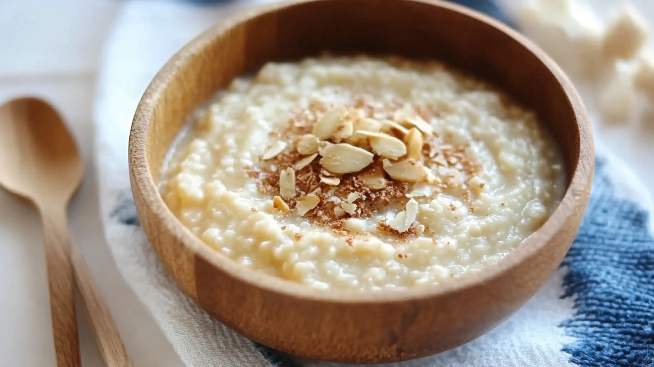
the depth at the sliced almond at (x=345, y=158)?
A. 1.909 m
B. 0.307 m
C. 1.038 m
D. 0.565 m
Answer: B
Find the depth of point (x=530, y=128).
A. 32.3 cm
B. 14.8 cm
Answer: A
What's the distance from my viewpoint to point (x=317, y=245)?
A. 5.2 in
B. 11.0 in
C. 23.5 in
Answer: B
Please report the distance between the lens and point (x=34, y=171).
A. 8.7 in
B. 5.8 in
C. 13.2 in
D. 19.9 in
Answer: C
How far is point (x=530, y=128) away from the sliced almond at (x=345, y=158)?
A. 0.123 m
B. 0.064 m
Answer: B
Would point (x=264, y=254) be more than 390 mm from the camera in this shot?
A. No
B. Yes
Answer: A
